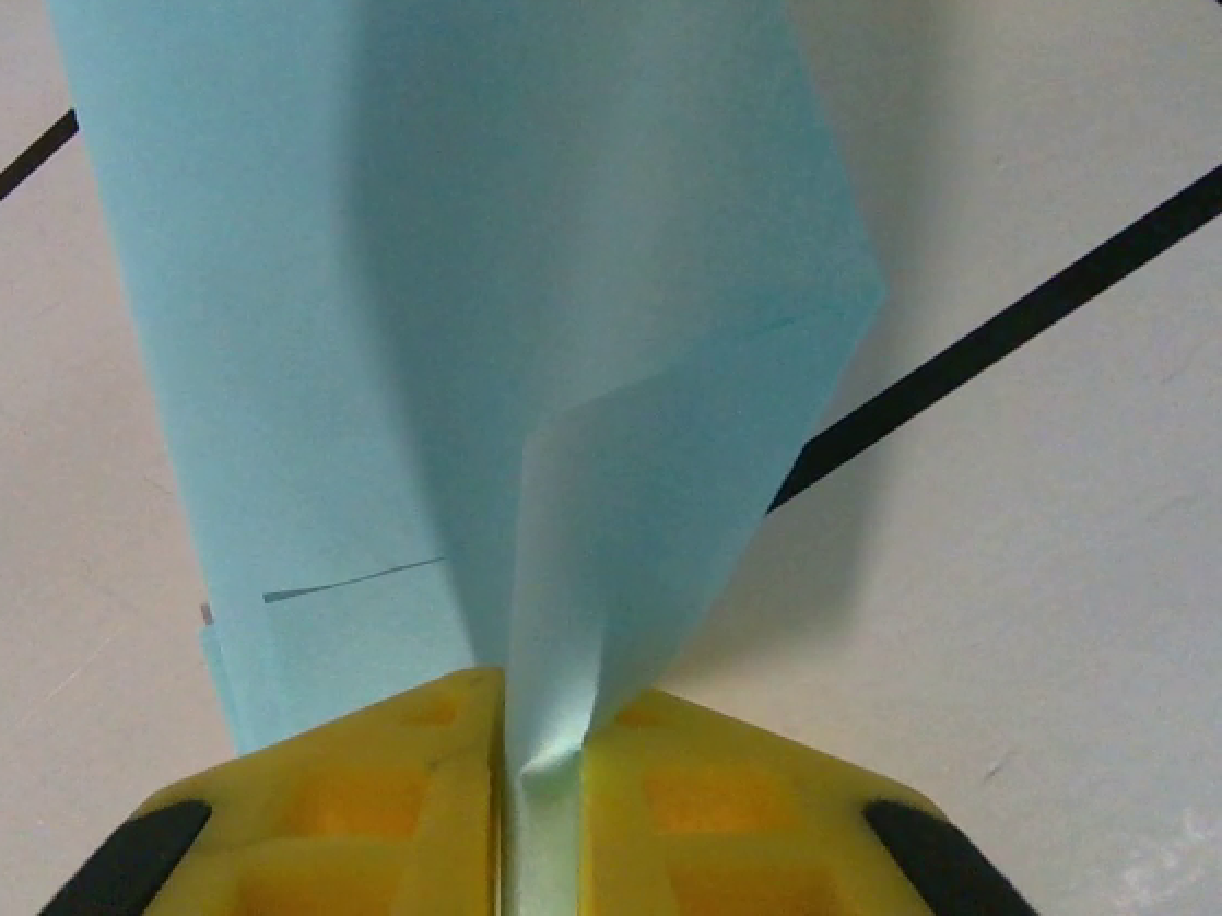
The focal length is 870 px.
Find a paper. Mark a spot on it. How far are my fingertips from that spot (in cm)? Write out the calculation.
Where the fingertips would meet: pixel (531, 711), depth ≈ 9.4 cm
Paper: pixel (506, 291), depth ≈ 10.3 cm
Ahead = object depth - fingertip depth = 10.3 - 9.4 = 0.9 cm
Right of the fingertips ≈ -0.3 cm
Down from the fingertips ≈ -4.7 cm
Total distance = sqrt(ahead^2 + right^2 + down^2) = sqrt(0.9^2 + (-0.3)^2 + (-4.7)^2) = 4.8 cm
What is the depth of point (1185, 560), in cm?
8.3
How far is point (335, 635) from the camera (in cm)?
10.4
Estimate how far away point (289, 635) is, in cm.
10.6
